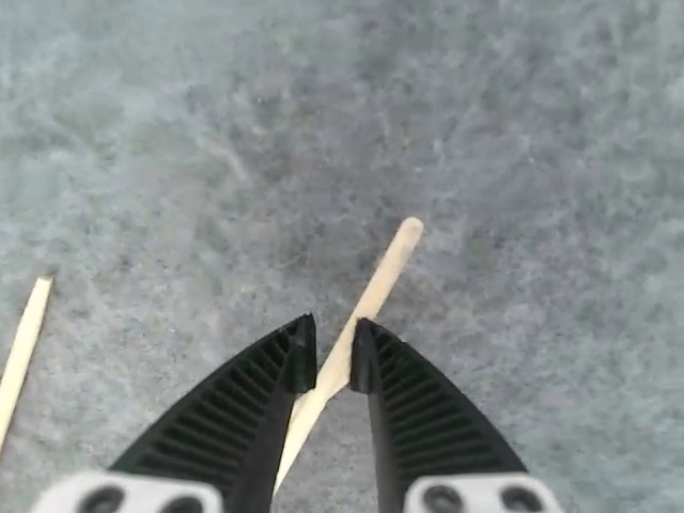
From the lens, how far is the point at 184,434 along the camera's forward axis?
0.285 feet

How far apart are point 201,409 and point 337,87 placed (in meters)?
0.08

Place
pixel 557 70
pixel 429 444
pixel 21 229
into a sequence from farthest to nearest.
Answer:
pixel 21 229 → pixel 557 70 → pixel 429 444

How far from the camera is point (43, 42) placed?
0.13 m

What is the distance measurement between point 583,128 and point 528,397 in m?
0.07

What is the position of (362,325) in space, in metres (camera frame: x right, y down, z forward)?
(0.003, 0.018, 0.127)

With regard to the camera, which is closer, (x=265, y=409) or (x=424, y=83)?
(x=265, y=409)

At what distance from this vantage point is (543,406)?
13.5cm

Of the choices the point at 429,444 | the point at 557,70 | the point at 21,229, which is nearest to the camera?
the point at 429,444

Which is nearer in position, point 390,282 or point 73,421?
point 390,282

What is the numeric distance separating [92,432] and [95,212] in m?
0.07

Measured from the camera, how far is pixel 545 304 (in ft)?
0.42

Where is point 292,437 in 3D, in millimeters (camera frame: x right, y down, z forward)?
(-18, 55, 146)

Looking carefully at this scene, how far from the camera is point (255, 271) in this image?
0.14m

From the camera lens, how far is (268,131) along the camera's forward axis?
12.5cm

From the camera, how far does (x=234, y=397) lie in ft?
0.32

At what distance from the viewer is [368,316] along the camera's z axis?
13.3cm

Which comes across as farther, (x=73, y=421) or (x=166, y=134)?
(x=73, y=421)

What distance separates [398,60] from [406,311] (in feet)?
0.21

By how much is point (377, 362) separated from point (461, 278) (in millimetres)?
35

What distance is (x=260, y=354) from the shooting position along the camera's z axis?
0.11 meters

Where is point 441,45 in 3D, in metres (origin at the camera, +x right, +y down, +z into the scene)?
(0.021, -0.051, 0.116)

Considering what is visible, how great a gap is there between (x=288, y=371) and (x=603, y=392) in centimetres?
8.7
